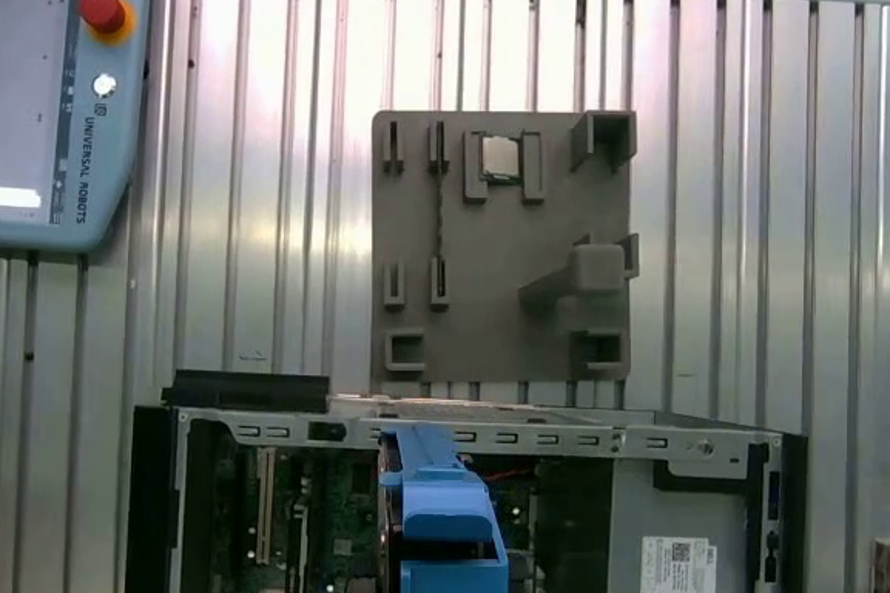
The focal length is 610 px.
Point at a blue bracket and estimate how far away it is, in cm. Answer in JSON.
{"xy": [452, 592], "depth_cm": 12.1}
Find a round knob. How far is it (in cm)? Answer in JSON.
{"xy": [99, 6], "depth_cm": 43.7}
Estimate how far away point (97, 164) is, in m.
0.45
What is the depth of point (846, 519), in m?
0.50
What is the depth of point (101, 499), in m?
0.49
